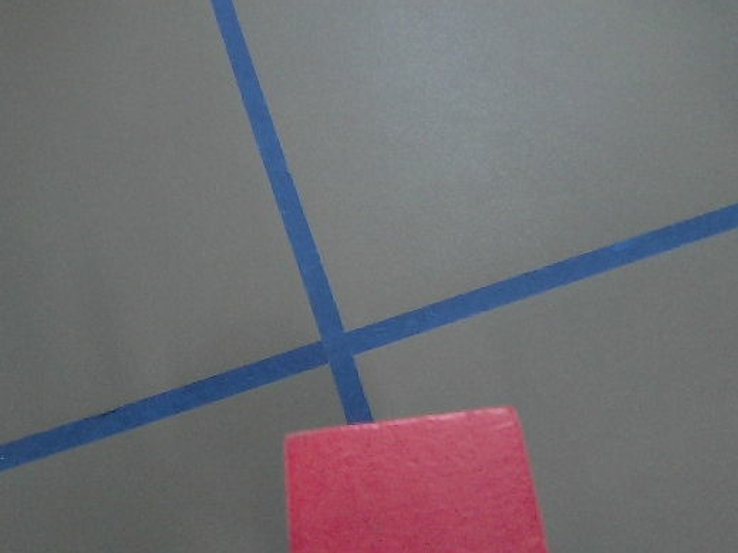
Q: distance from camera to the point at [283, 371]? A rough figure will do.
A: About 27 cm
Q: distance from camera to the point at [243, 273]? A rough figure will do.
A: About 28 cm
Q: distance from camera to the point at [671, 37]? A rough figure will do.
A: About 31 cm
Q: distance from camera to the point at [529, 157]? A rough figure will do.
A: About 29 cm
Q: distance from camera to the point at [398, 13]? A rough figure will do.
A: About 32 cm
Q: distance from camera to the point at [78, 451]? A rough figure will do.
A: About 26 cm
